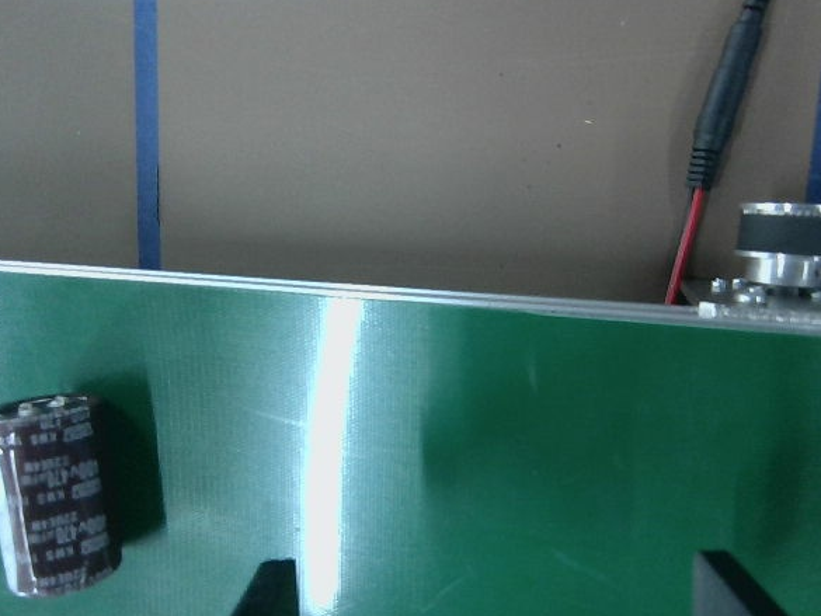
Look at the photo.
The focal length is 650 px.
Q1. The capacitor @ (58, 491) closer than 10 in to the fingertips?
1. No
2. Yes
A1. 2. Yes

